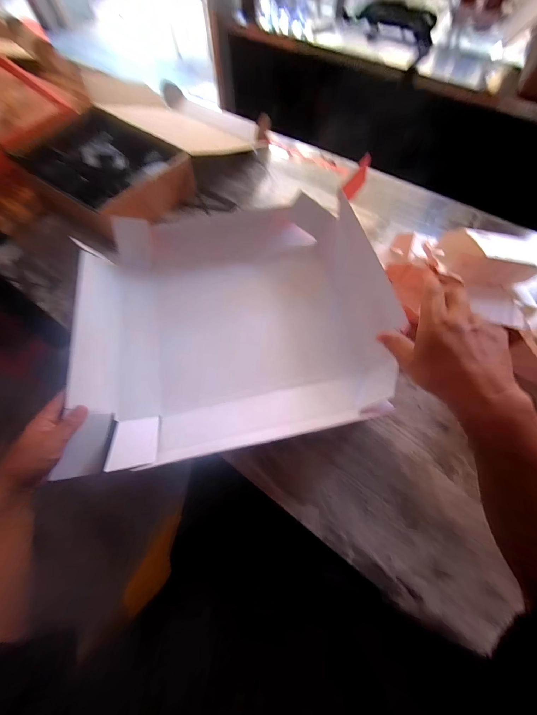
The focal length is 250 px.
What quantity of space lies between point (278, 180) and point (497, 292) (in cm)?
57.0

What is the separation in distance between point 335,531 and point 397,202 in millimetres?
724

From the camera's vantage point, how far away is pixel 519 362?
1.358 ft

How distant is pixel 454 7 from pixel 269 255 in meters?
1.034

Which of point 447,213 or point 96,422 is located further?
point 447,213

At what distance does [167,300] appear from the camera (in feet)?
1.635

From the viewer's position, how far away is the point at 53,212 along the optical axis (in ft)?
1.911

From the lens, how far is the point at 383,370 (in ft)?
1.334

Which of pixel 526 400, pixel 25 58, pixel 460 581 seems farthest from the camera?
pixel 25 58

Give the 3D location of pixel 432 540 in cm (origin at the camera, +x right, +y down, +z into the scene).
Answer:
(23.0, 25.6, 34.8)

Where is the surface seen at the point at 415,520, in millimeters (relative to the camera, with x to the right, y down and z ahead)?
(210, 234, 355)

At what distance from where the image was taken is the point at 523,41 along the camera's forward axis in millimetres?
793

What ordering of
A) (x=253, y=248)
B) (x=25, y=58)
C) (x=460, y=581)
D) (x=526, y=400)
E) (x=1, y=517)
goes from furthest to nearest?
(x=25, y=58)
(x=253, y=248)
(x=460, y=581)
(x=1, y=517)
(x=526, y=400)

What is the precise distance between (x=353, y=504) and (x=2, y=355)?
5.390 ft

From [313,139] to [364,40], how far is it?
283 mm

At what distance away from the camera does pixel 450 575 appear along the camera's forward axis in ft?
1.094

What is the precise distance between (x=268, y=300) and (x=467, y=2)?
1121 millimetres

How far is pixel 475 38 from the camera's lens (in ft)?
2.547

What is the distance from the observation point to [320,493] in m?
0.376

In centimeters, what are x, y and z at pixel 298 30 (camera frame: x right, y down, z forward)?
(10.5, -115.2, 87.4)

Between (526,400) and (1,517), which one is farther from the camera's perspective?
(1,517)

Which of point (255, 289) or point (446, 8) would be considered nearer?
point (255, 289)

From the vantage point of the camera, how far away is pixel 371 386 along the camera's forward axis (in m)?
0.405
